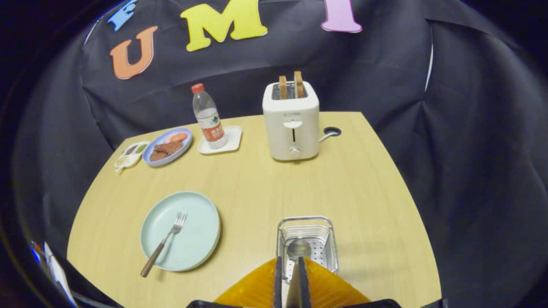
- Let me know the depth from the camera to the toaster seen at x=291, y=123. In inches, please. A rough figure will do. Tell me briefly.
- It's about 15 inches away.
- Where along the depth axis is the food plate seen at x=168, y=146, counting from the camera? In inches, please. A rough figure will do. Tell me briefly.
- It's roughly 23 inches from the lens.
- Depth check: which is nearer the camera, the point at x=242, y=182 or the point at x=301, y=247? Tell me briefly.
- Closer: the point at x=301, y=247
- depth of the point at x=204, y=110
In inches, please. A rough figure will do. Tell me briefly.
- 19 inches or so.
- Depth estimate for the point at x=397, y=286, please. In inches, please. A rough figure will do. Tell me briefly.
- Somewhere near 7 inches.
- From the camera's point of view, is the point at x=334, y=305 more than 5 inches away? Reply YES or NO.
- NO
